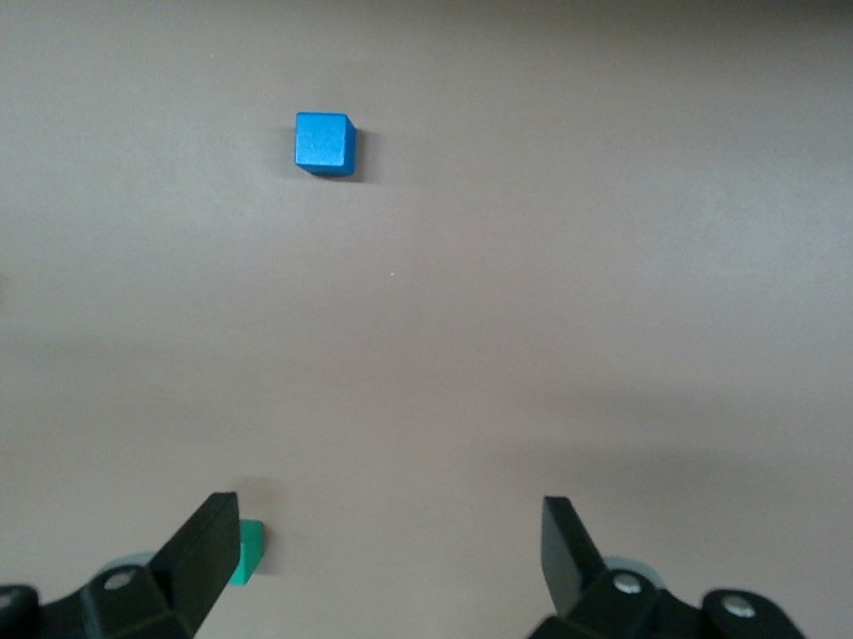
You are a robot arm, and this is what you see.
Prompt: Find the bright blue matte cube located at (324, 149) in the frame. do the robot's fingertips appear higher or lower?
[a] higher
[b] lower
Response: b

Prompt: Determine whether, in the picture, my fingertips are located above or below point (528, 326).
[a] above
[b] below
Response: b

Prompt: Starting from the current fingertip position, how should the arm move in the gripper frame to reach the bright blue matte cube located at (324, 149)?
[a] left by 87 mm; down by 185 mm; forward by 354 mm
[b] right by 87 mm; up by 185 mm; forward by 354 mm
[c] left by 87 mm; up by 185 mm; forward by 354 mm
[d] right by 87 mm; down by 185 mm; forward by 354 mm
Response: c

